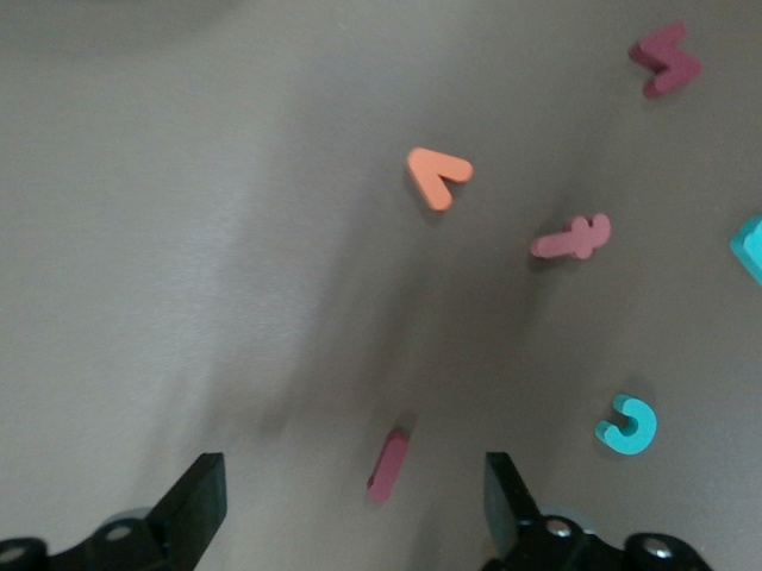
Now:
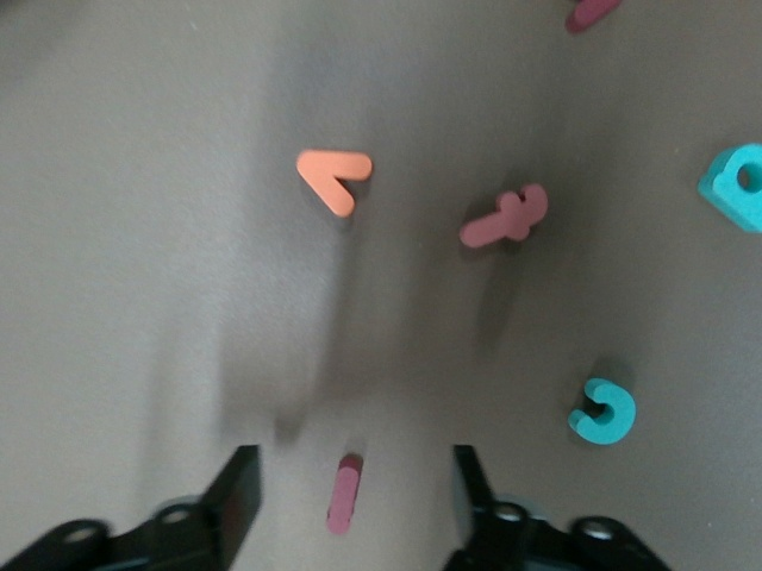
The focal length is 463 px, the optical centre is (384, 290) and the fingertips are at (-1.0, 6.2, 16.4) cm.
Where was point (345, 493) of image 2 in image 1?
[392, 462]
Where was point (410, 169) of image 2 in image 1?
[500, 181]
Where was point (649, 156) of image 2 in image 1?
[693, 210]
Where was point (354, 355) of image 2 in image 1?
[420, 336]
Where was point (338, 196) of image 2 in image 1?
[439, 192]
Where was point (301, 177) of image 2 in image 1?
[409, 169]
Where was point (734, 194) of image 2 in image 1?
[759, 253]
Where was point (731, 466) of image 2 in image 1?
[731, 490]
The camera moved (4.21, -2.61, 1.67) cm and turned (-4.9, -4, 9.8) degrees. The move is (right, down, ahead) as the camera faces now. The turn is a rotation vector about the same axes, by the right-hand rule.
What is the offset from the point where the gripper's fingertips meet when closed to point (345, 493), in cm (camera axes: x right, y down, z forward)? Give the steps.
Match in image 1: (392, 462)
Lens distortion: small
Corrected for the turn = (392, 462) rotated by (4.9, 4, -9.8) degrees = (449, 413)
Disparity in x = 449 - 345 = 104 px
Pixels from centre = 449 - 384 = 65 px
Depth = (focal length * move right - pixels from centre * move ahead) / disparity = (463 * 4.21 - 65 * 1.67) / 104 = (1949.23 - 108.55) / 104 = 1840.68 / 104 = 17.7 cm
Right of the camera = (x - centre x) * depth / focal length = (345 - 384) * 17.7 / 463 = -1.5 cm
Down from the camera = (y - centre y) * depth / focal length = (493 - 290) * 17.7 / 463 = 7.8 cm
Offset = (right, down, depth) - fingertips = (-1.5, 7.8, 17.7) - (-1.0, 6.2, 16.4) = (-0.5, 1.6, 1.3) cm
Between the fingers? maybe
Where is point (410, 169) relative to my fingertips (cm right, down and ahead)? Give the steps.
Match in image 1: (500, 181)
Lens distortion: small
Corrected for the turn = (500, 181) rotated by (4.9, 4, -9.8) degrees = (514, 114)
Disparity in x = 514 - 410 = 104 px
Pixels from centre = 514 - 384 = 130 px
Depth = (focal length * move right - pixels from centre * move ahead) / disparity = (463 * 4.21 - 130 * 1.67) / 104 = (1949.23 - 217.1) / 104 = 1732.13 / 104 = 16.7 cm
Right of the camera = (x - centre x) * depth / focal length = (410 - 384) * 16.7 / 463 = 0.9 cm
Down from the camera = (y - centre y) * depth / focal length = (169 - 290) * 16.7 / 463 = -4.4 cm
Offset = (right, down, depth) - fingertips = (0.9, -4.4, 16.7) - (-1.0, 6.2, 16.4) = (1.9, -10.6, 0.3) cm
Between the fingers? no
